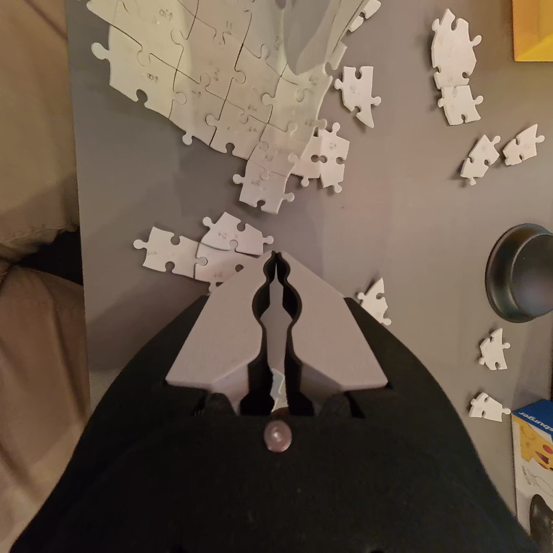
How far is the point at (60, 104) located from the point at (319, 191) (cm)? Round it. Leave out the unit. 20
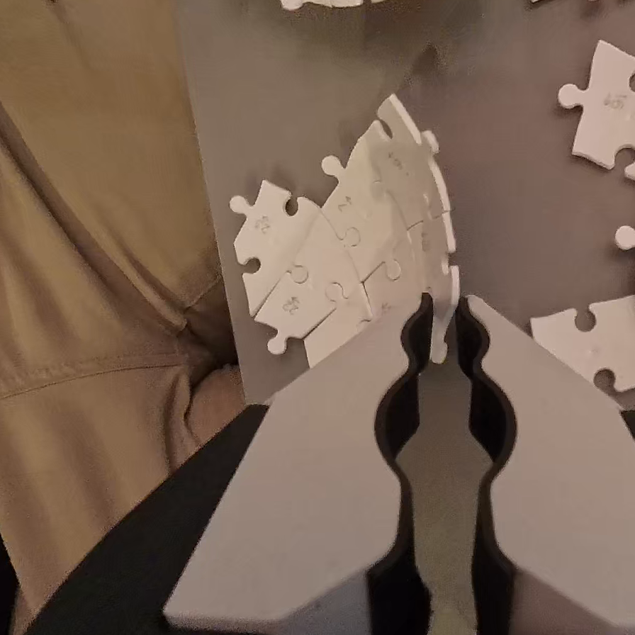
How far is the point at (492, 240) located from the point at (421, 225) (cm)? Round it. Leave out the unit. 2
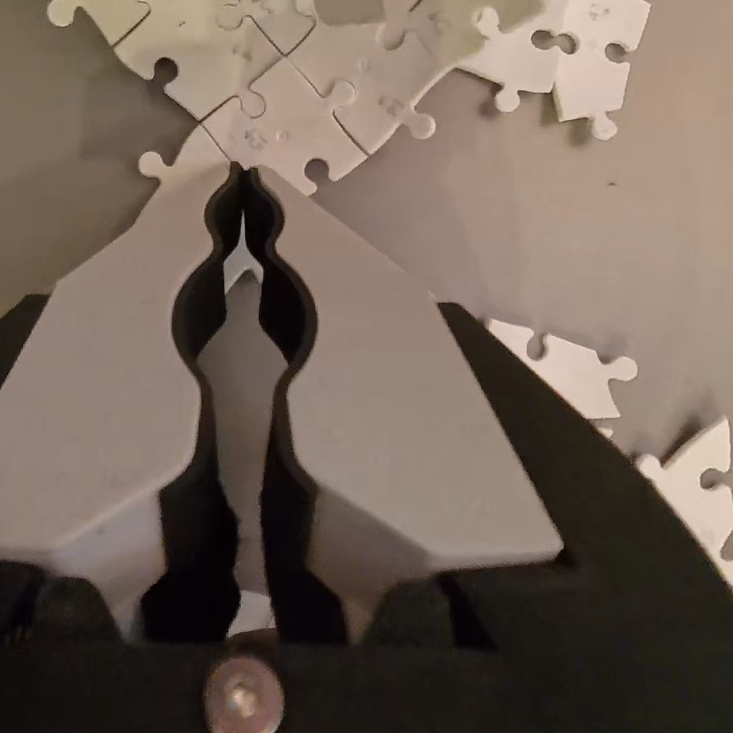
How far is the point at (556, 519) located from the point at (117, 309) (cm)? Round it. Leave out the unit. 6
